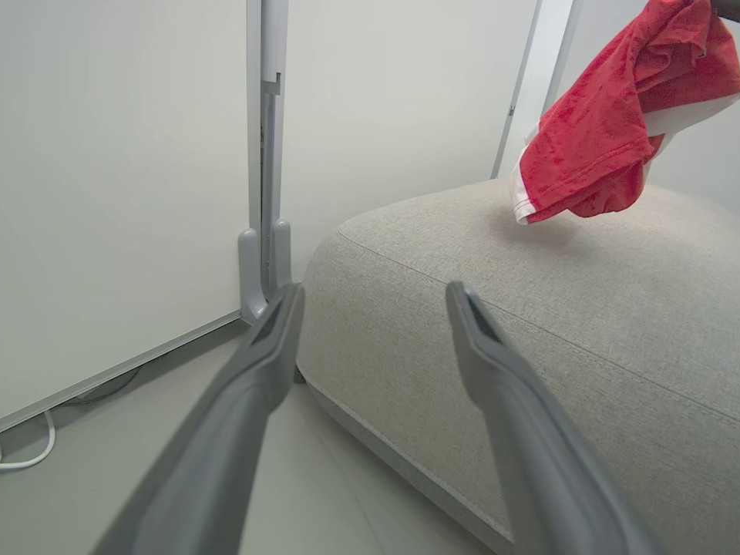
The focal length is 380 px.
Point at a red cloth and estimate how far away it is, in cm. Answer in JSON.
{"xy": [665, 68], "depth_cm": 35.6}
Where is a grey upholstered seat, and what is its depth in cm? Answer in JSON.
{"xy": [637, 301], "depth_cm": 34.2}
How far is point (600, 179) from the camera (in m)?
0.381
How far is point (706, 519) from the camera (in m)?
0.254
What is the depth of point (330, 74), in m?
0.689
